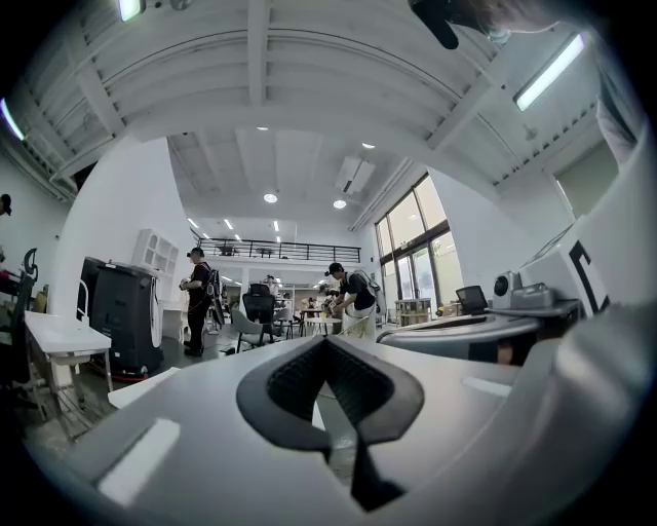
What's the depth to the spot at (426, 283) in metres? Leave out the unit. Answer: 3.94
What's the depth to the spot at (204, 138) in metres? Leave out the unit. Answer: 3.65
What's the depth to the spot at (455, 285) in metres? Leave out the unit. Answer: 3.05
